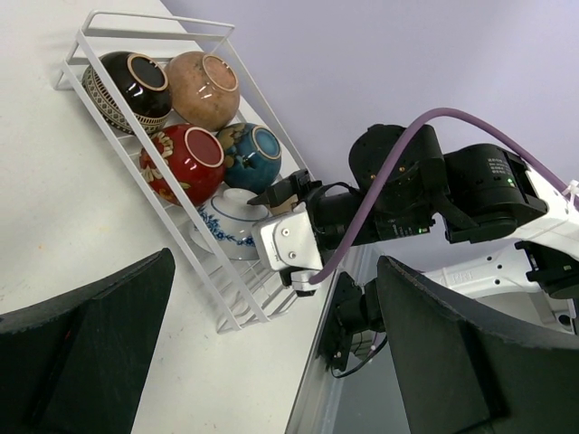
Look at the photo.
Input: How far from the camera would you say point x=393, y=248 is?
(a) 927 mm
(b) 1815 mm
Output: (a)
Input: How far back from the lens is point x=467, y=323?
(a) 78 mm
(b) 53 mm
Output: (a)
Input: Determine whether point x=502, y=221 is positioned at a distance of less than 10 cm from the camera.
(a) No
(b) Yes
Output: (a)
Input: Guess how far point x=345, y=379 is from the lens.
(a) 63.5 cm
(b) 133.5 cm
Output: (a)
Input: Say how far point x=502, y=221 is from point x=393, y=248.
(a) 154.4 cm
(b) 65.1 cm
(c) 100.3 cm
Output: (b)
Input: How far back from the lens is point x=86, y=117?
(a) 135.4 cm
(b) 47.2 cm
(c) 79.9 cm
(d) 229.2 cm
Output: (b)
